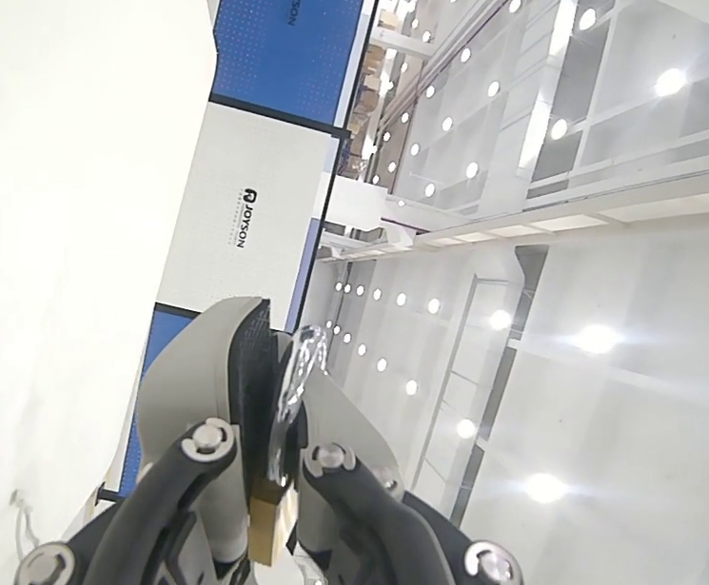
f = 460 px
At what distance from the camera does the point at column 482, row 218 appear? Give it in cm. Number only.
843.0
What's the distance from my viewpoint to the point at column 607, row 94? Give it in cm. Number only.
707.8
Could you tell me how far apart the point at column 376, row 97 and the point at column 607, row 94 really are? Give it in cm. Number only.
402.4
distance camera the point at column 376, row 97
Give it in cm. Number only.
942.4
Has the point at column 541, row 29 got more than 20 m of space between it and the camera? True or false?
False
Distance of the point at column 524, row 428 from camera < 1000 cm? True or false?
True
